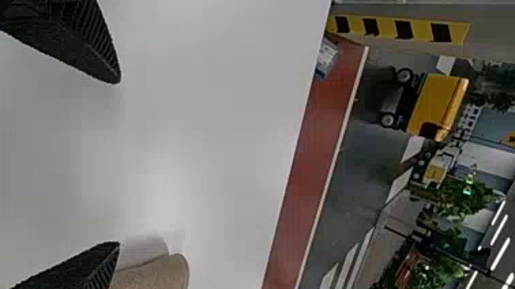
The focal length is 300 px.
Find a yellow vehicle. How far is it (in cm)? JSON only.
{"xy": [421, 107], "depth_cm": 340.0}
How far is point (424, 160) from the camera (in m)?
7.564
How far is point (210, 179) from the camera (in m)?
0.367
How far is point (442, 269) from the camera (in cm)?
945.5
